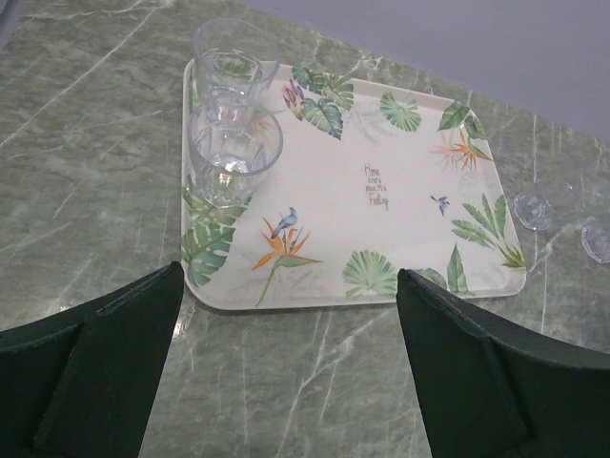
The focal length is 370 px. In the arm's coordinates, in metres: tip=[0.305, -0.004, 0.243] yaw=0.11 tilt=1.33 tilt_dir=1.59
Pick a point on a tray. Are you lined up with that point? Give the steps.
Tray: at (382, 185)
Where the gripper would land if it went straight down: (210, 346)
Gap right in the image ≈ 0.191 m
Gap up in the image ≈ 0.208 m
Image right, in the arm's axes = (cos(yaw), sin(yaw)) = (cos(0.11), sin(0.11)) = (0.994, 0.110)
Image up, in the arm's axes = (-sin(yaw), cos(yaw)) = (-0.110, 0.994)
Move = gap right × image right + gap up × image up = 0.191 × (0.994, 0.110) + 0.208 × (-0.110, 0.994) = (0.167, 0.228) m
Goal = tip + move = (0.305, -0.004) + (0.167, 0.228) = (0.472, 0.224) m
Distance to move = √(0.167² + 0.228²) = 0.283 m
Lined up (within 0.02 m)? 0.283 ≥ 0.02, so no
